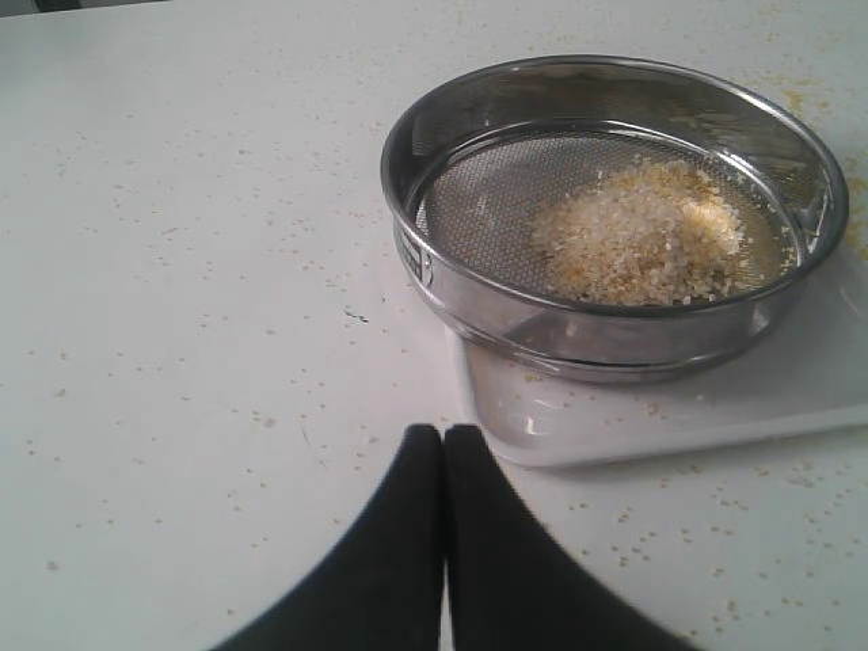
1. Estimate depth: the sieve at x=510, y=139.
397 mm.
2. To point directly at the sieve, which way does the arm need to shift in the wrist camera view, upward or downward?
Up.
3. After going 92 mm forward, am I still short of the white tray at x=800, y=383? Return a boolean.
True
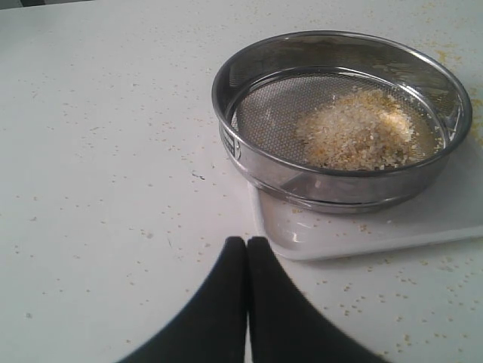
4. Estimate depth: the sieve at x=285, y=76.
397 mm.
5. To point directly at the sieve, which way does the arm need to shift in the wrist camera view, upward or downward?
Up.
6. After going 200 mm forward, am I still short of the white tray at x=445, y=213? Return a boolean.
False
